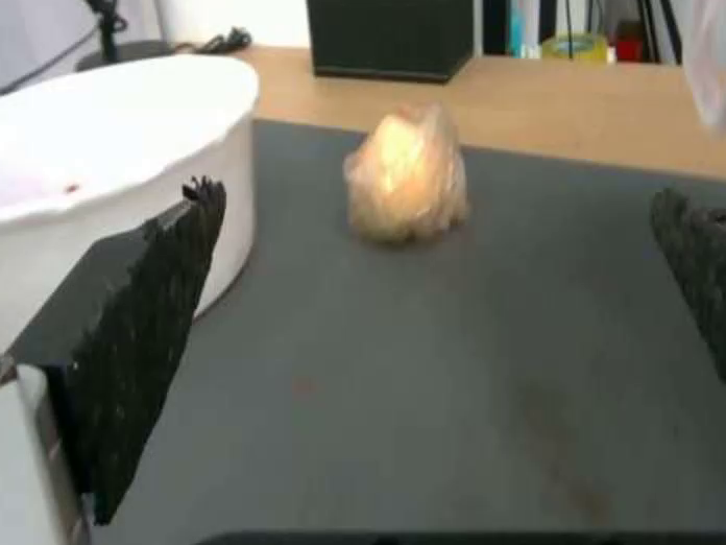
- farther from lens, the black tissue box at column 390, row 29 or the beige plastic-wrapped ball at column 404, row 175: the black tissue box
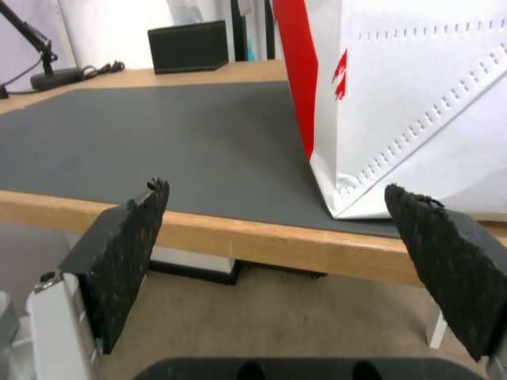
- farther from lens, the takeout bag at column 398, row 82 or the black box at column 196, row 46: the black box
